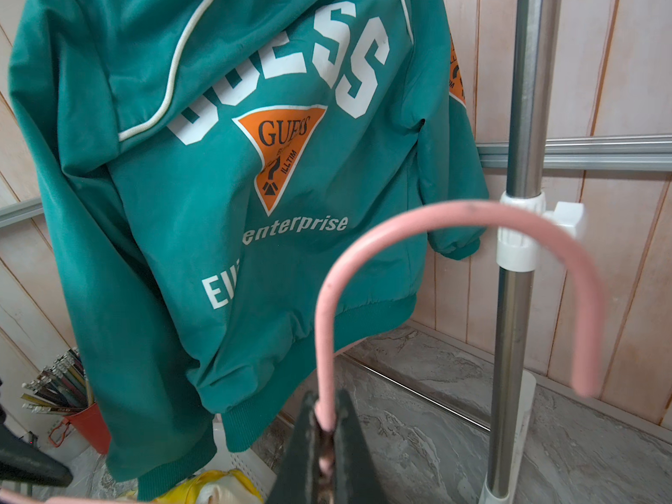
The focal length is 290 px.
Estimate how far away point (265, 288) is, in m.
0.301
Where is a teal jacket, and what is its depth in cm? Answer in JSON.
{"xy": [221, 163], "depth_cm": 20.9}
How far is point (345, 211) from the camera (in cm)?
31.1
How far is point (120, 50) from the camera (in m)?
0.186
